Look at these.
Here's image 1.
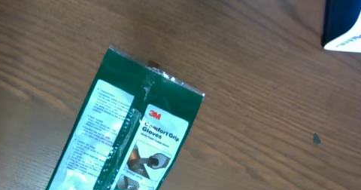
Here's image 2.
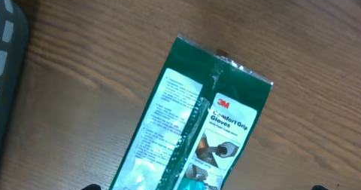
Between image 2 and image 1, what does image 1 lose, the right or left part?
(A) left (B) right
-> (A) left
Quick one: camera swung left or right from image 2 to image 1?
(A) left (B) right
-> (B) right
